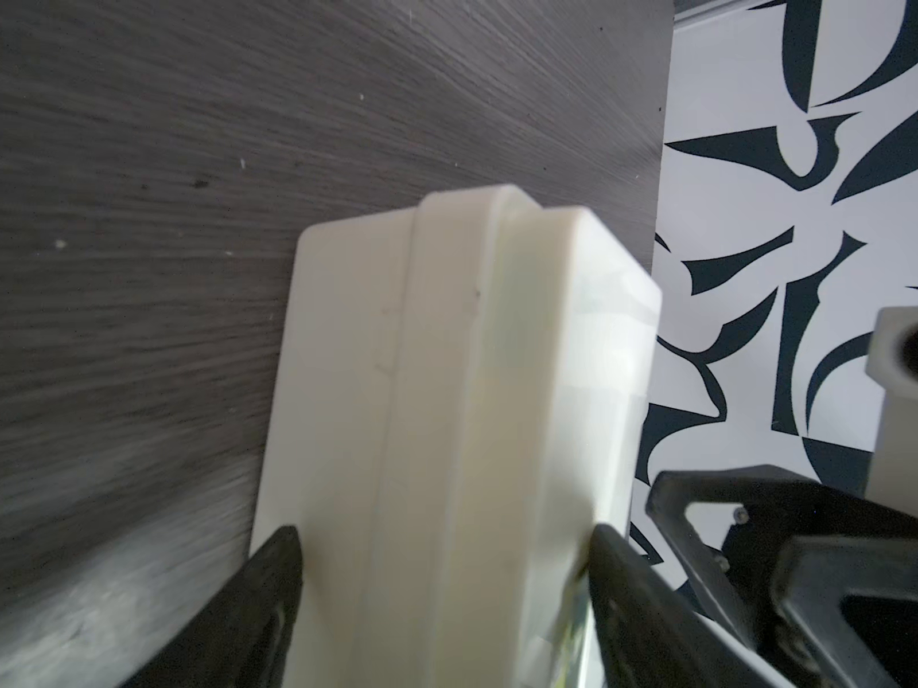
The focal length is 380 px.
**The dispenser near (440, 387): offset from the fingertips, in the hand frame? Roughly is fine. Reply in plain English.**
From the current fingertip position, the dispenser near (440, 387) is reached by moving 0.00 m right, 0.04 m up and 0.00 m forward.

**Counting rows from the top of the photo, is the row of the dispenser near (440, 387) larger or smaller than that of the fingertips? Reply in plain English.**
The row number is smaller for the dispenser near (440, 387).

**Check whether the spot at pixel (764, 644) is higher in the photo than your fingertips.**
No.

